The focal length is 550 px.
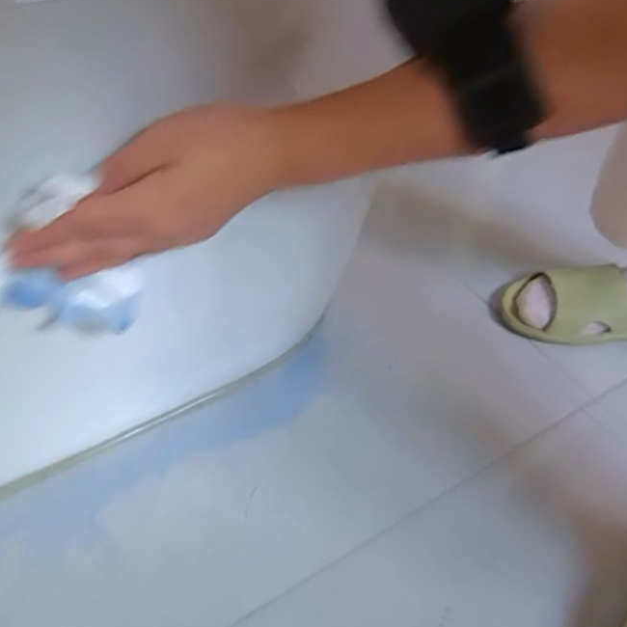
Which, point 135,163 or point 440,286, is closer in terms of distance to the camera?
point 135,163

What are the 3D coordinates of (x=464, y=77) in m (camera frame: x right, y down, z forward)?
(0.069, -0.109, 0.253)

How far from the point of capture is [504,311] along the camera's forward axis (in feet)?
2.153

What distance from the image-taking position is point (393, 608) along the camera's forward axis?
1.413ft

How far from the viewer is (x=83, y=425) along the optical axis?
47.5 centimetres

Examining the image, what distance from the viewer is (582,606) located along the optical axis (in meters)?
0.450

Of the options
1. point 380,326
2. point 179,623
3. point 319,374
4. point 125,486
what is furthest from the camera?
point 380,326

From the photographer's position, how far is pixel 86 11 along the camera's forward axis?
25.2cm

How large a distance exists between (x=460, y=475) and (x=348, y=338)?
0.187m

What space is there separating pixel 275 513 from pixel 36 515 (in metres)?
0.195

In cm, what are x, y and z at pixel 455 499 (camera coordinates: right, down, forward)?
(12.4, 16.2, 49.5)

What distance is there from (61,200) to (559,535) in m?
0.476

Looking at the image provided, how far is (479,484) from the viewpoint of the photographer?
20.14 inches

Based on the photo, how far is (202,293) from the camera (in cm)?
53.5

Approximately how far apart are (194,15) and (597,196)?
491 mm

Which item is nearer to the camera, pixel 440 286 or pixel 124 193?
pixel 124 193

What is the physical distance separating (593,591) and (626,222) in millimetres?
346

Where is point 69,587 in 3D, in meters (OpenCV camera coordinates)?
(-0.182, 0.204, 0.409)

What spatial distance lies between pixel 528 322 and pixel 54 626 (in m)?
0.533

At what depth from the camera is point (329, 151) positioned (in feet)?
0.895

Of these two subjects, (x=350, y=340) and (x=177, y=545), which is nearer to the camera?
(x=177, y=545)

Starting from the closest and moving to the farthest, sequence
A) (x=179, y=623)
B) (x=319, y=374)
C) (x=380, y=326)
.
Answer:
(x=179, y=623), (x=319, y=374), (x=380, y=326)

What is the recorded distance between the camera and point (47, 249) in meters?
0.293
